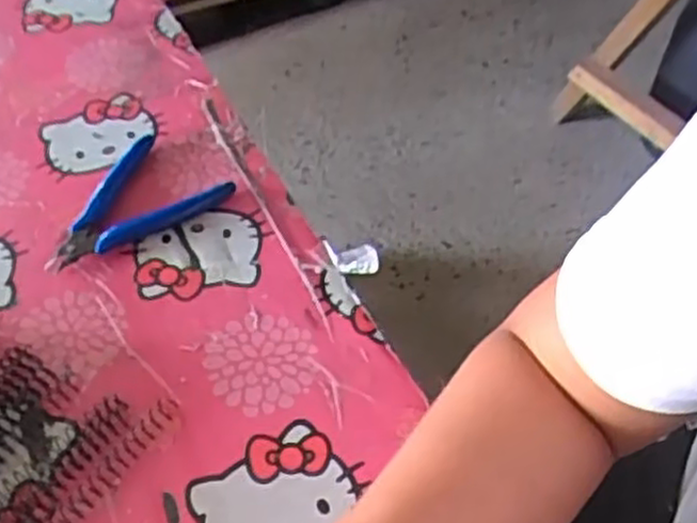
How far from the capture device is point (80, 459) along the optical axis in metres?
0.41

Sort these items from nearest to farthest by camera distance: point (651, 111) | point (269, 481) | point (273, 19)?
point (269, 481)
point (651, 111)
point (273, 19)

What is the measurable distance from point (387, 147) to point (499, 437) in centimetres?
153.7

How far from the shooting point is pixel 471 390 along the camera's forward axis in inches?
14.86

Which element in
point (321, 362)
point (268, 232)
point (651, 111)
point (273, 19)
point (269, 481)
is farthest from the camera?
point (273, 19)

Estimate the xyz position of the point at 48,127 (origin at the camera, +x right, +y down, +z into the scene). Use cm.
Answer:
(-22.1, -9.9, 60.3)

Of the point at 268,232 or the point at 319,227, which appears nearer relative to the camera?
the point at 268,232

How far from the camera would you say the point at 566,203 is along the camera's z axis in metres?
1.71

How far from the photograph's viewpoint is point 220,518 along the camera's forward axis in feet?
1.31

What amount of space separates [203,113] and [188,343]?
20.8cm

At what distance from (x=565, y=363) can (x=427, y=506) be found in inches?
3.69

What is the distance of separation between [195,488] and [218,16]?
185.4cm

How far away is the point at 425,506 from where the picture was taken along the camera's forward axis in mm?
319

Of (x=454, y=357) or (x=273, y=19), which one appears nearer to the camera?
(x=454, y=357)

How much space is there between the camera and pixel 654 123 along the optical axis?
4.955 ft

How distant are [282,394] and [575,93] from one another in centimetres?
152.8

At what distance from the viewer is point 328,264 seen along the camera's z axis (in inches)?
19.71

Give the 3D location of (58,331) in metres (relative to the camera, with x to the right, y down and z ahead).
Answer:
(-0.170, 0.041, 0.479)

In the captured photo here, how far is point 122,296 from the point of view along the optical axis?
49.3cm

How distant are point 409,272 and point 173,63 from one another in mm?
993

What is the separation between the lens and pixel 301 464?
16.48 inches

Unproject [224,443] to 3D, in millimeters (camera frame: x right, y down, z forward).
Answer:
(-65, 95, 426)

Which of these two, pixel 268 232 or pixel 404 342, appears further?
pixel 404 342
